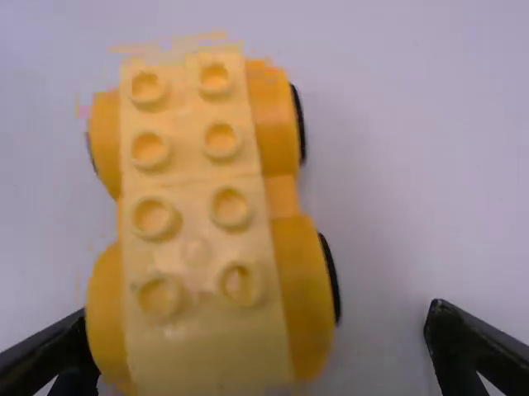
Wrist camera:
Would a move to the left bring the gripper in line with the car at (193,223)? (Y/N) Y.
vertical gripper-frame offset to the car at (193,223) in mm? Digits only. Count up as positive. 40
